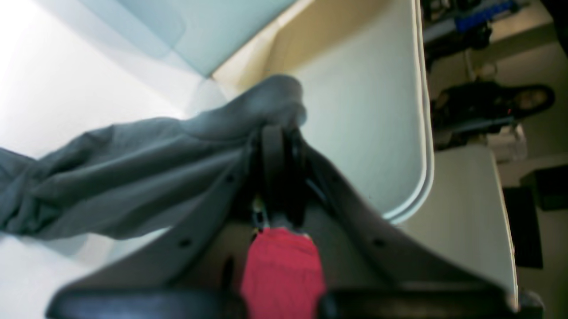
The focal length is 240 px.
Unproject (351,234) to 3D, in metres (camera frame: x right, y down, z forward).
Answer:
(0.017, 0.019, 0.061)

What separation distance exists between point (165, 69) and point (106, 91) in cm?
14.0

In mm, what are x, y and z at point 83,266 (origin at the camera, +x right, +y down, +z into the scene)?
(-333, 177, 397)

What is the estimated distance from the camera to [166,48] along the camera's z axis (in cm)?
57.8

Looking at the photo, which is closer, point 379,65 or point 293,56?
point 379,65

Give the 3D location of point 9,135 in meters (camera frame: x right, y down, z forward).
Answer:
(-0.417, -0.037, 0.362)

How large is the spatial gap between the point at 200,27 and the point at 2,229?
473 mm

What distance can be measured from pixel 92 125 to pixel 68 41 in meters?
0.16

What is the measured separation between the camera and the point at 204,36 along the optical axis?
52.9 cm

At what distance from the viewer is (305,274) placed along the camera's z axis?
0.77 metres

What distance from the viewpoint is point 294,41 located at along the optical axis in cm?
71.5

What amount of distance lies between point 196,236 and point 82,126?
509 mm

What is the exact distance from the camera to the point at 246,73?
2.487 ft

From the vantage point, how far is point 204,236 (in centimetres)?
6.1

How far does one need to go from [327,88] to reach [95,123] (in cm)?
45.6

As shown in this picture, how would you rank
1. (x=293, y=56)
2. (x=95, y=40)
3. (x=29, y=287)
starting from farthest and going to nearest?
(x=293, y=56) → (x=95, y=40) → (x=29, y=287)

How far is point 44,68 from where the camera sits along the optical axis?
408 millimetres

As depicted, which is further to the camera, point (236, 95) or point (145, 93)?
point (236, 95)

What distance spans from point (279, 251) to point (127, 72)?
1.911 feet

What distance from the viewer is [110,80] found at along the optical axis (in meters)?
0.48

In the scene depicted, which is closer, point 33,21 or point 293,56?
point 33,21

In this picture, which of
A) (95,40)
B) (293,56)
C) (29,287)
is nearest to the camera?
(29,287)

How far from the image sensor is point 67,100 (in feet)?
1.39
